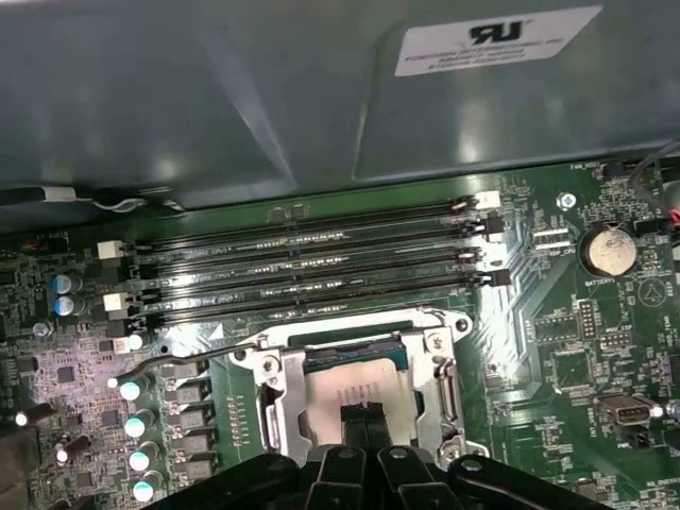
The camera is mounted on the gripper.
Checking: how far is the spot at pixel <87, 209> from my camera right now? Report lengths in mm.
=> 158
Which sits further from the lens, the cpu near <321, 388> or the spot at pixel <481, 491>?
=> cpu near <321, 388>
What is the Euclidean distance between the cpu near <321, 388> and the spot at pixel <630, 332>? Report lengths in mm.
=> 135
